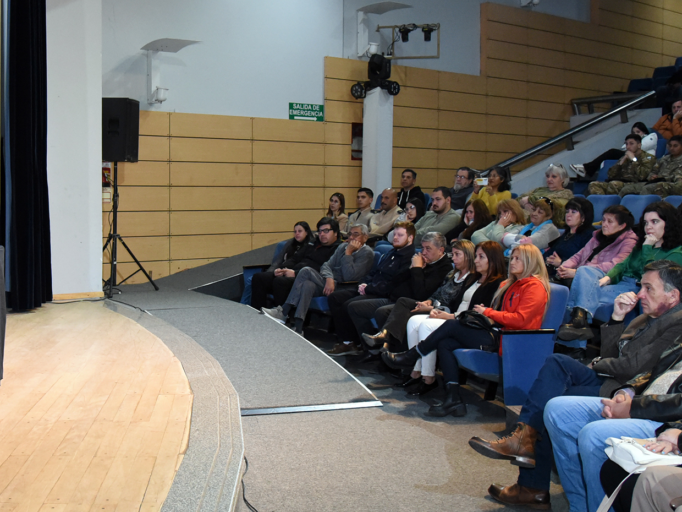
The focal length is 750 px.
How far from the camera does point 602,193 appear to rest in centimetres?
724

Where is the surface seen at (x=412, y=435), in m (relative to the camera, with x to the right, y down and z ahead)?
(0.32, 0.84, 3.59)

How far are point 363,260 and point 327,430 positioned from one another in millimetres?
2547

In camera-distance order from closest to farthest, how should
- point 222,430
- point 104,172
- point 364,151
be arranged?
1. point 222,430
2. point 104,172
3. point 364,151

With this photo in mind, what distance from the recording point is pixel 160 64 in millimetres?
7949

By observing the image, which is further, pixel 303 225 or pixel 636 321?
pixel 303 225

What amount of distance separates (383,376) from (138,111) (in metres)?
3.73

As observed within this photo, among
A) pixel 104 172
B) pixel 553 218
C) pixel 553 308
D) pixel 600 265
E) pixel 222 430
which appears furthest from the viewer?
pixel 104 172

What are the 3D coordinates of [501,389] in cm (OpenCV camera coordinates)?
(87, 74, 435)

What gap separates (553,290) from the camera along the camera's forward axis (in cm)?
399

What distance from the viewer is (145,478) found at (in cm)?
236

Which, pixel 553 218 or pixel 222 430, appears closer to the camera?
pixel 222 430

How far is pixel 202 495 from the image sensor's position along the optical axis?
227 centimetres

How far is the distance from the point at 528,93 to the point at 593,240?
688 cm

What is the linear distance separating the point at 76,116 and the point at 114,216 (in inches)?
45.9

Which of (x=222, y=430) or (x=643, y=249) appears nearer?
(x=222, y=430)

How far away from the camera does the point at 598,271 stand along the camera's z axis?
4.89 metres

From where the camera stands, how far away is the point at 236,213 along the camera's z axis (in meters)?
8.71

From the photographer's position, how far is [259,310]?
21.2ft

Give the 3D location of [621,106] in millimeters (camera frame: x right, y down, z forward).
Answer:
(3769, -2040, 11050)

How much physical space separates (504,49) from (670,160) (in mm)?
4414

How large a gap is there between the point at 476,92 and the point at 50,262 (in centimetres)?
710

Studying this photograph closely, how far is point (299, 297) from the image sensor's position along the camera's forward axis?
606 centimetres
